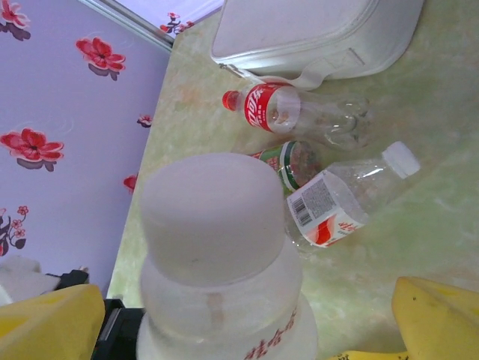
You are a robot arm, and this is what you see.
**Which word, left or right, makes 'the white bottle @ <334, 204> is not to the ___ of the gripper' false from the camera's view?
1) right
2) left**
1

**Quick one, camera's view: which side of the white cap @ <398, 157> is farther from the gripper, right or left?
1) left
2) right**
2

